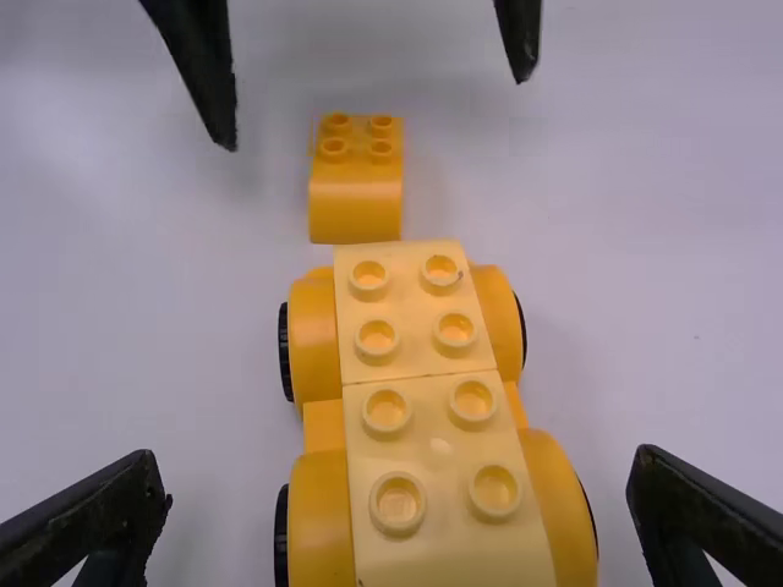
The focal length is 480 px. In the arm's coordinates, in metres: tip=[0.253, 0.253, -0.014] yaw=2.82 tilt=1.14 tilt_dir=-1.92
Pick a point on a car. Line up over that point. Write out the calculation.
Car: at (422, 417)
Going straight down, the gripper lands at: (396, 475)
Gap right in the image ≈ 0.004 m
Gap up in the image ≈ 0.007 m
Image right, in the arm's axes = (cos(yaw), sin(yaw)) = (cos(2.82), sin(2.82)) = (-0.949, 0.316)
Image up, in the arm's axes = (-sin(yaw), cos(yaw)) = (-0.316, -0.949)
Move = gap right × image right + gap up × image up = 0.004 × (-0.949, 0.316) + 0.007 × (-0.316, -0.949) = (-0.006, -0.005) m
Goal = tip + move = (0.253, 0.253) + (-0.006, -0.005) = (0.247, 0.248) m
Distance to move = √((-0.006)² + (-0.005)²) = 0.008 m
Lined up to begin with (within 0.02 m)? 0.008 < 0.02, so yes
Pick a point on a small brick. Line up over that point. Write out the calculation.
Small brick: at (356, 184)
Going straight down, the gripper lands at: (396, 475)
Gap right in the image ≈ -0.012 m
Gap up in the image ≈ 0.096 m
Image right, in the arm's axes = (cos(yaw), sin(yaw)) = (cos(2.82), sin(2.82)) = (-0.949, 0.316)
Image up, in the arm's axes = (-sin(yaw), cos(yaw)) = (-0.316, -0.949)
Move = gap right × image right + gap up × image up = -0.012 × (-0.949, 0.316) + 0.096 × (-0.316, -0.949) = (-0.019, -0.095) m
Goal = tip + move = (0.253, 0.253) + (-0.019, -0.095) = (0.234, 0.158) m
Distance to move = √((-0.019)² + (-0.095)²) = 0.097 m
Lined up to begin with (within 0.02 m)? 0.097 ≥ 0.02, so no
